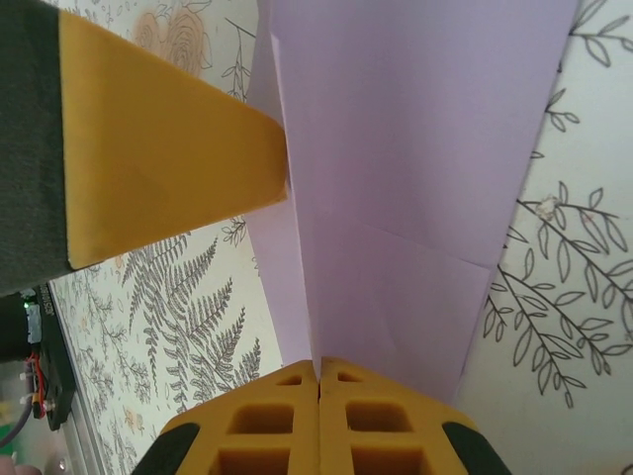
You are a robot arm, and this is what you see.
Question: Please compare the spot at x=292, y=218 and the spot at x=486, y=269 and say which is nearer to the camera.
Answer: The spot at x=486, y=269.

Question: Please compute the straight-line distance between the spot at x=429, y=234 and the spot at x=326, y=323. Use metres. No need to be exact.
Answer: About 0.04 m.

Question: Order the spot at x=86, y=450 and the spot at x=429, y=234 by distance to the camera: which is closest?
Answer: The spot at x=429, y=234.

